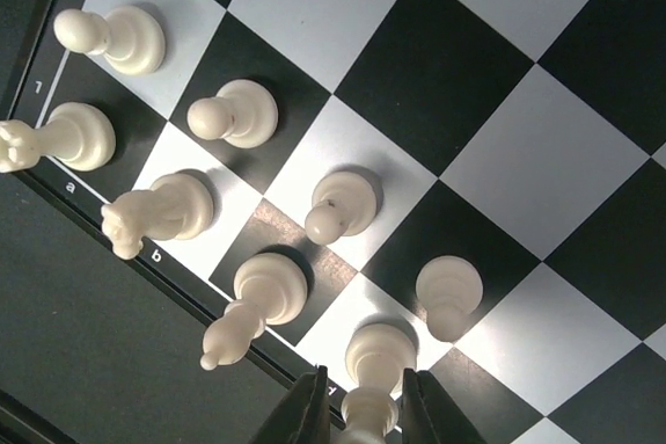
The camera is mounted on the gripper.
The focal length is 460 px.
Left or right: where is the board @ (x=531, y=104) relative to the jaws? right
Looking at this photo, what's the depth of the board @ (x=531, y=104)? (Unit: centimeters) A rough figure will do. 10
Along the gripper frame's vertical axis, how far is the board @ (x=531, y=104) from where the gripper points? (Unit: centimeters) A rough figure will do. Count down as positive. -5
